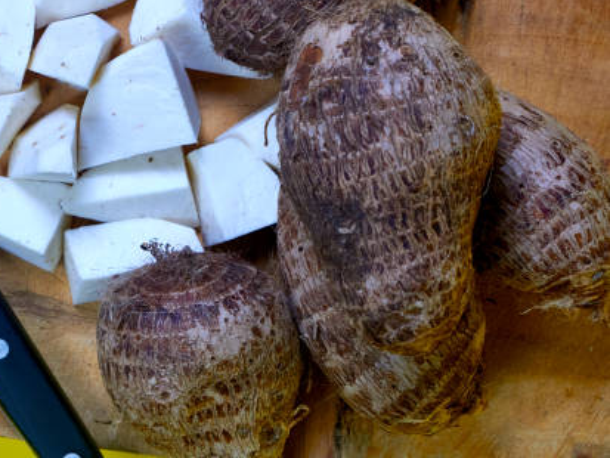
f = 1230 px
<question>What is the longest dimension of the white taro cube seen at (115, 251)? Reply in plain English.</question>
<answer>Roughly 39 millimeters at its longest.</answer>
